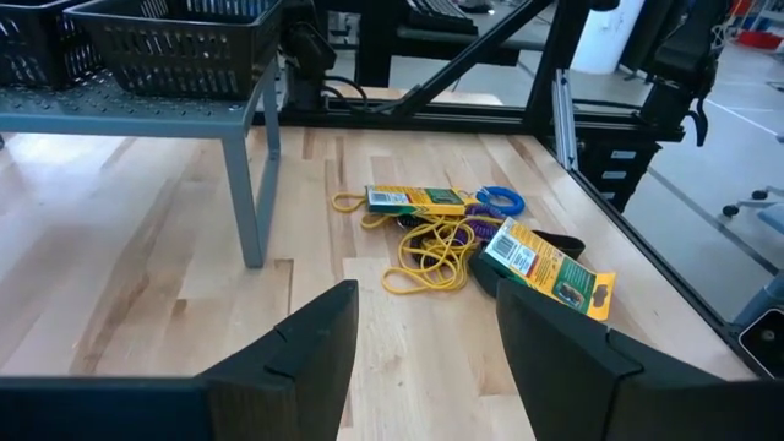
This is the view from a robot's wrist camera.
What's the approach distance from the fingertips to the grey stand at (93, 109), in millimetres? 164 mm forward.
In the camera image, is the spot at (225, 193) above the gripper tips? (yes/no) Yes.
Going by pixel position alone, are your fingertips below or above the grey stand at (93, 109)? In the picture, the fingertips are below the grey stand at (93, 109).
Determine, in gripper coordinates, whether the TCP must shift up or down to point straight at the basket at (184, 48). It's up in the gripper's frame.
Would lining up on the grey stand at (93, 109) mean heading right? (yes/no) No.
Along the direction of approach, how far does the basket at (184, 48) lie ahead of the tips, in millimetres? About 174 mm, forward only.
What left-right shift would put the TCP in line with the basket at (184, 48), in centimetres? Looks like 14.4 cm left.
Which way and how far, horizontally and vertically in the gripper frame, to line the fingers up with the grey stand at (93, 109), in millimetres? Move 204 mm left and 39 mm up.
